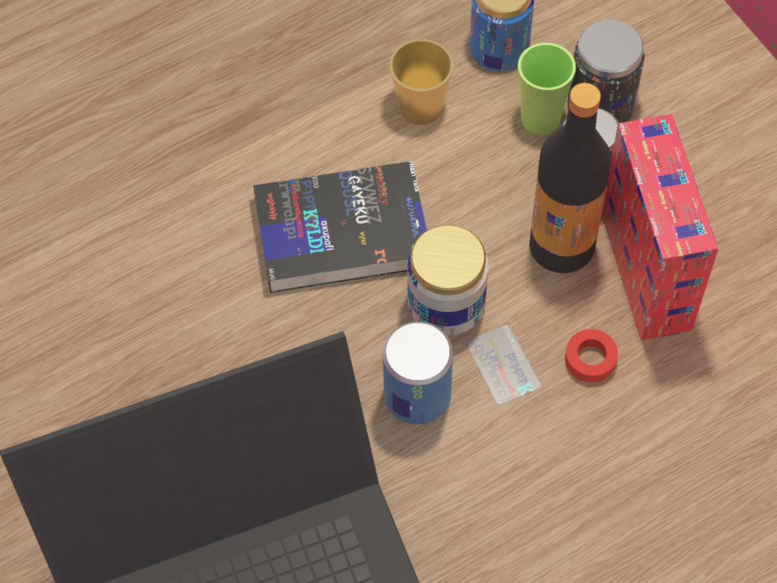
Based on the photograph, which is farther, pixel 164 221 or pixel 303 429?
pixel 164 221

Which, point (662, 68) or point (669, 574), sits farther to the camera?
point (662, 68)

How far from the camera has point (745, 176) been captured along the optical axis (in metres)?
2.01

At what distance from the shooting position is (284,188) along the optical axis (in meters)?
1.98

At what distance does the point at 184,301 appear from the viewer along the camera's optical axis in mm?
1945

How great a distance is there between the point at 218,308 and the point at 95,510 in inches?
12.60

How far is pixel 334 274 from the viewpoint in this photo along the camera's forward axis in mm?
1940

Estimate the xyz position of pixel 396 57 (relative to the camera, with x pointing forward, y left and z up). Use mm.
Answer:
(2002, -9, 274)

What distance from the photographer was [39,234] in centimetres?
305.6

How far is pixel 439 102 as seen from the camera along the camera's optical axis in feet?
6.62

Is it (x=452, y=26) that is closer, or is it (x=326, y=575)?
(x=326, y=575)

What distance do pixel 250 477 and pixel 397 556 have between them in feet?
0.58

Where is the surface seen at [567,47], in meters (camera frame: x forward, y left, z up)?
(2.104, -0.221, 0.301)

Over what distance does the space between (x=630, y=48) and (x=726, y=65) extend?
0.19 metres

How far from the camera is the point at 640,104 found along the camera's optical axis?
206.3cm

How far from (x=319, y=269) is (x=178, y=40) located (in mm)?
1436

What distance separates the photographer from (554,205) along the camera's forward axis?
1834mm
